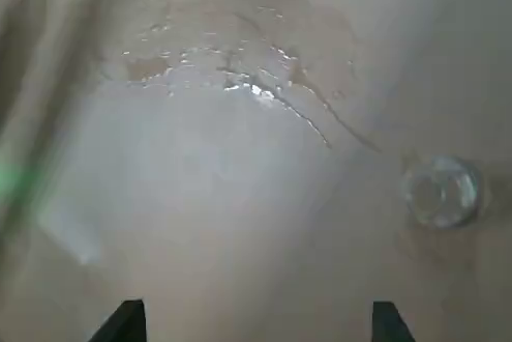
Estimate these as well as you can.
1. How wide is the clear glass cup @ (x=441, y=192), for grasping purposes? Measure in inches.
3.4 inches.
